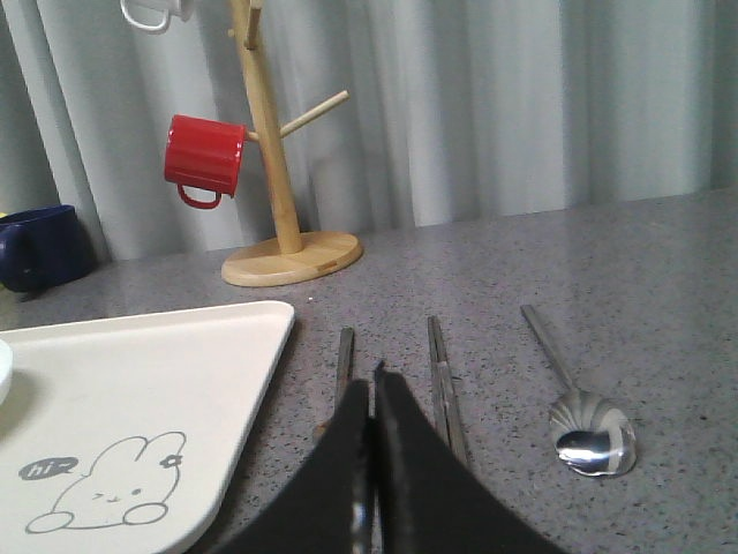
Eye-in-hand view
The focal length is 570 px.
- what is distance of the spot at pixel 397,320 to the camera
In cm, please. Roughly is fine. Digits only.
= 43
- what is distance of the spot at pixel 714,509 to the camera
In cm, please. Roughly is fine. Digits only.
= 22
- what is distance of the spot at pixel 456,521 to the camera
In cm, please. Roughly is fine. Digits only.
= 7
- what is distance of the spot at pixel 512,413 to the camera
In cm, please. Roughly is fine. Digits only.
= 30
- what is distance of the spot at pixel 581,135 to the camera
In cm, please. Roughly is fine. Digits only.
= 65
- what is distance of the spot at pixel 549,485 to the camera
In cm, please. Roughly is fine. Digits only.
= 25
